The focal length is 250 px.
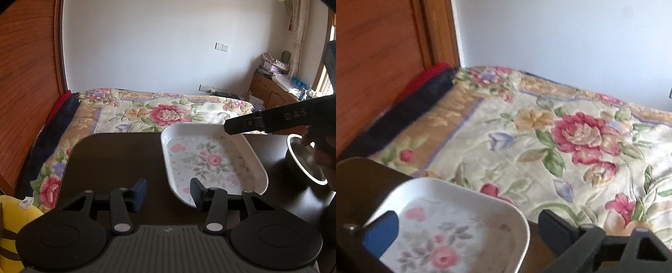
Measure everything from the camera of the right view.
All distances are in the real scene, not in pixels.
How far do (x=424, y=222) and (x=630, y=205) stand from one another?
601mm

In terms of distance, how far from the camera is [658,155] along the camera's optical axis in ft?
2.463

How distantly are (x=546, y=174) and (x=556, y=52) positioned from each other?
1.239m

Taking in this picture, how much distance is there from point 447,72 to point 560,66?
97.9 cm

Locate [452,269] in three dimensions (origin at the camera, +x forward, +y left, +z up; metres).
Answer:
(0.185, 0.040, -0.111)

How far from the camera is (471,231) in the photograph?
0.698ft

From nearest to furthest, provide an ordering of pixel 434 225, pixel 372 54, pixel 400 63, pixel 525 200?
pixel 434 225 < pixel 525 200 < pixel 372 54 < pixel 400 63

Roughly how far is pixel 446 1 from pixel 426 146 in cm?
140.1

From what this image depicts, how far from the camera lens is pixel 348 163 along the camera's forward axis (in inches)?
11.54

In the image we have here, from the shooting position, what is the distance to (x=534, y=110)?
0.959 meters

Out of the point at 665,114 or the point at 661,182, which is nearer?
the point at 661,182

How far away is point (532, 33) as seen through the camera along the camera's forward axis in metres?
1.680

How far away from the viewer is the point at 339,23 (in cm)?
58.2

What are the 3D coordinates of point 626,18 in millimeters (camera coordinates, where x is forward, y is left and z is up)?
(1313, -793, 746)

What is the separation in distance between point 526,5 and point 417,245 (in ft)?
5.619

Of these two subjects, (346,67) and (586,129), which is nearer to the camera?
(346,67)

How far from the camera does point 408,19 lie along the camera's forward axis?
0.847 m

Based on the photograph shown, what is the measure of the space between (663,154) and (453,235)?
820 mm

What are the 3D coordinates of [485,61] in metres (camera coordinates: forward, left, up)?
(2.003, 0.142, 0.621)

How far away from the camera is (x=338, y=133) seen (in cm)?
68.9

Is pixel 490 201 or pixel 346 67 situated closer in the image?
pixel 490 201

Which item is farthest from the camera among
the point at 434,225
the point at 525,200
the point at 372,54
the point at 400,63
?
the point at 400,63

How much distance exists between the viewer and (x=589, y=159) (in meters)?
0.753
